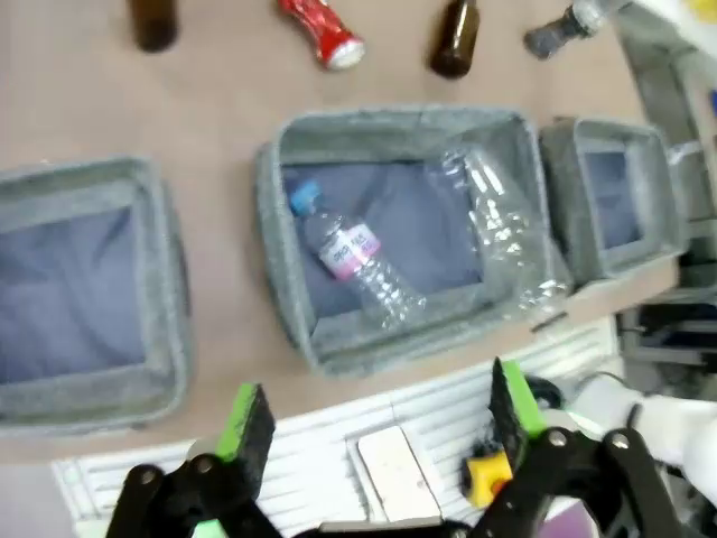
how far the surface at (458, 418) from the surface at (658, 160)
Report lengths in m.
0.572 m
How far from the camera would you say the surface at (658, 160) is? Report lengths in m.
0.562 m
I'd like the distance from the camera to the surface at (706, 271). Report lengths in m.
1.577 m
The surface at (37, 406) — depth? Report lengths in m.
0.303 m
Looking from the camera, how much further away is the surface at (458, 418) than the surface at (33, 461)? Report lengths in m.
0.318 m
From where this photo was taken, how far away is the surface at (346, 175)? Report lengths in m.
0.427 m
